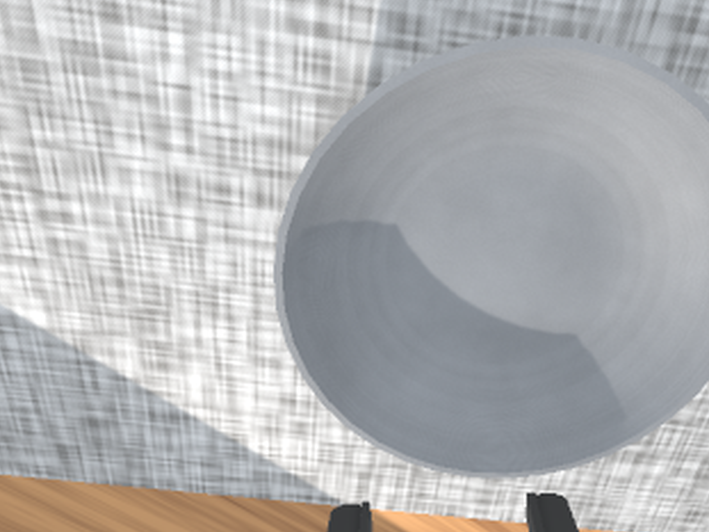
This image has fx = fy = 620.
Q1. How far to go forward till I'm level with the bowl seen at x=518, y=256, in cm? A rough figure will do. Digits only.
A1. 13

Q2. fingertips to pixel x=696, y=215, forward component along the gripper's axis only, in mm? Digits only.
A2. 110

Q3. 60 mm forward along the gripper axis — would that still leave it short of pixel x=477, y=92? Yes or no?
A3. Yes.

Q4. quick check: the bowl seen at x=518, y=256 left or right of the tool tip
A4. right

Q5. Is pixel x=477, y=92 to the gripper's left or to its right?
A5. right

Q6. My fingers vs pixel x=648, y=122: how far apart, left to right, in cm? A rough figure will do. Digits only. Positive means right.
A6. 7

